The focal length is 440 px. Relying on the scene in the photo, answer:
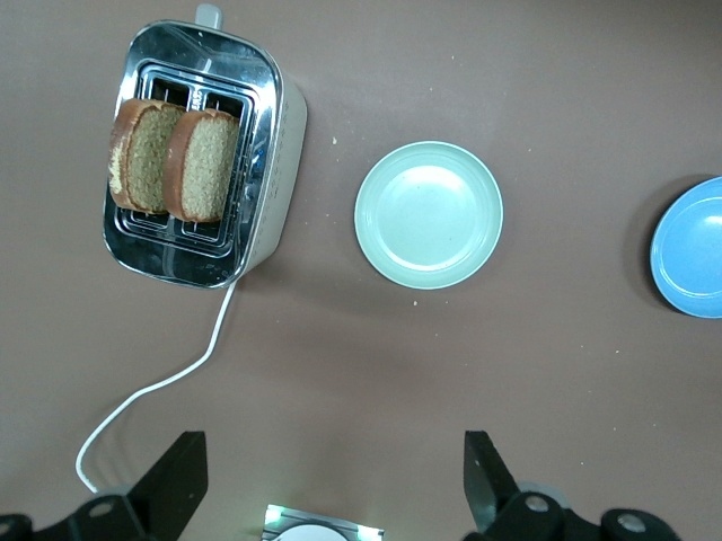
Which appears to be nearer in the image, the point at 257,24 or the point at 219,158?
the point at 219,158

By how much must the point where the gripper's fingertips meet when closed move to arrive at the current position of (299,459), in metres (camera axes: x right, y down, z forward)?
(-0.093, 0.230, 0.528)

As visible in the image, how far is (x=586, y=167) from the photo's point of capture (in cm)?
59.0

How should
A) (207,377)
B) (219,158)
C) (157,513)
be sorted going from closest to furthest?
(157,513) < (219,158) < (207,377)

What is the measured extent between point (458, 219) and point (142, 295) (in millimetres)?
469

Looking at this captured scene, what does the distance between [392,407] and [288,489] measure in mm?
223

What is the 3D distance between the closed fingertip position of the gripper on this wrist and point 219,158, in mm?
342

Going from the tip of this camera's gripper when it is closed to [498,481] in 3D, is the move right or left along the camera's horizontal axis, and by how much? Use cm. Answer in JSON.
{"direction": "right", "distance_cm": 4.6}

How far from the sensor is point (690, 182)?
59.1cm

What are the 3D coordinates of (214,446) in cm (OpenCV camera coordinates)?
(-23.8, 27.2, 69.0)

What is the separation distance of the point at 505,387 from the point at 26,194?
74.8cm

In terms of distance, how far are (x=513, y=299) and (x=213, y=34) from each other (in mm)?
495

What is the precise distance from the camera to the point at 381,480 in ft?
2.290

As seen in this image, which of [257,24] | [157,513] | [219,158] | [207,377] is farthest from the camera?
[207,377]

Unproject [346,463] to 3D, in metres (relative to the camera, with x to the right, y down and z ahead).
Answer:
(-0.028, 0.300, 0.692)

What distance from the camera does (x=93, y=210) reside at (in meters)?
0.614

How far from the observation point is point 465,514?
708 millimetres

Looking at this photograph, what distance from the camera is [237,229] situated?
0.434 m

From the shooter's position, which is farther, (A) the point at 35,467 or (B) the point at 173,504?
(A) the point at 35,467

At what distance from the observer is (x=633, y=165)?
58.8 centimetres

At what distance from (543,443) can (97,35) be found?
2.820 feet

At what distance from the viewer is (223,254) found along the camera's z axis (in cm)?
44.0

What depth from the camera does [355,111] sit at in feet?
1.904

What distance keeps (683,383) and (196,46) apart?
0.779 m

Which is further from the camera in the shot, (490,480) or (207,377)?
(207,377)

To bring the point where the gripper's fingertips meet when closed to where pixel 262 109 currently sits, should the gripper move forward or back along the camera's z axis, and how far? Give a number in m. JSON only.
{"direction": "forward", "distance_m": 0.246}

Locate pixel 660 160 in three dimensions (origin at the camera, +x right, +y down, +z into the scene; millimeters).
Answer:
(400, -156, 586)
